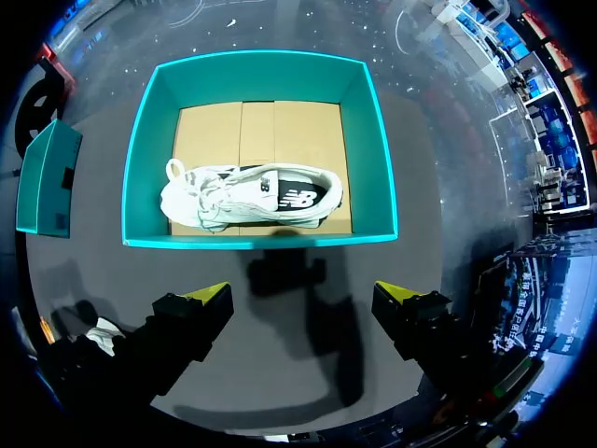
The nearer to the camera, of the spot at (411, 267) and the shoebox at pixel (141, 140), is the shoebox at pixel (141, 140).
The distance from the camera to the spot at (260, 303) is 0.34m.
The camera sees the spot at (384, 111) at a depth of 0.42m.
The range from the camera to the spot at (317, 257) is 0.36m.
